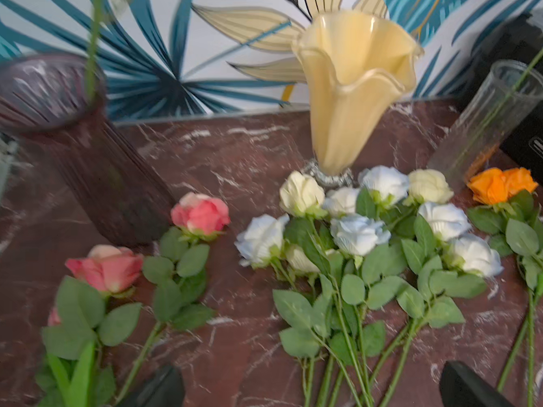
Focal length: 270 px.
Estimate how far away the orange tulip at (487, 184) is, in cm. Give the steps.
Physical span ≈ 5.7 cm
Endpoints: (484, 171), (492, 204)
Span in pixels = √((492 − 484)² + (204 − 171)²) = 34 px
Depth = focal length × physical span ÷ span in pixels = 270 × 5.7 ÷ 34 = 45.3 cm
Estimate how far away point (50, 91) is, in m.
0.26
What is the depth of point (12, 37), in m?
0.39
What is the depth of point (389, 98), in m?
0.30
